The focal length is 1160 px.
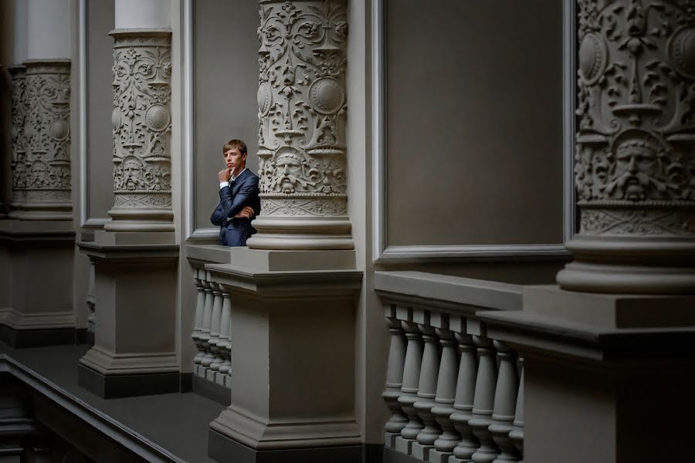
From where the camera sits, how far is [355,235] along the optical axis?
6.70m

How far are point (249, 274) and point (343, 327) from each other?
0.66m

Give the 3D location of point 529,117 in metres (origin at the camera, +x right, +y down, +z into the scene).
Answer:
(1.11, -0.69, 7.06)

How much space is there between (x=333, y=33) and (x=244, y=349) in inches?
76.4

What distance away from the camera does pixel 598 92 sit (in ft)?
13.7

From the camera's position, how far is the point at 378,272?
21.4ft

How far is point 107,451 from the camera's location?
8.73 meters

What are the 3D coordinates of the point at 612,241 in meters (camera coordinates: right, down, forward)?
(0.93, 0.04, 4.08)

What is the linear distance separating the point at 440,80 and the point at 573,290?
9.21ft

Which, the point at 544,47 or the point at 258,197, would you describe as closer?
the point at 544,47

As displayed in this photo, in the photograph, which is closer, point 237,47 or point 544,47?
point 544,47

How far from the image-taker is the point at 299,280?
6.52 metres

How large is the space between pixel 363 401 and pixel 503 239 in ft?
4.34

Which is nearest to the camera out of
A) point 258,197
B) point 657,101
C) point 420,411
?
point 657,101

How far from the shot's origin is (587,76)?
4.21 m

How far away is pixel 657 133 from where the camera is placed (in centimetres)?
406

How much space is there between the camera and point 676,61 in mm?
4062

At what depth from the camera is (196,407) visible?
8.82 metres

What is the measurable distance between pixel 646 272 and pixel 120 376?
20.3ft

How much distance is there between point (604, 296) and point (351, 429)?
293 cm

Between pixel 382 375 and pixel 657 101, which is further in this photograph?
pixel 382 375

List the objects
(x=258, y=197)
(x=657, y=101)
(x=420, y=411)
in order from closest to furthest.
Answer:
(x=657, y=101)
(x=420, y=411)
(x=258, y=197)

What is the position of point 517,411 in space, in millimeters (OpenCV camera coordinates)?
(767, 816, 5246)
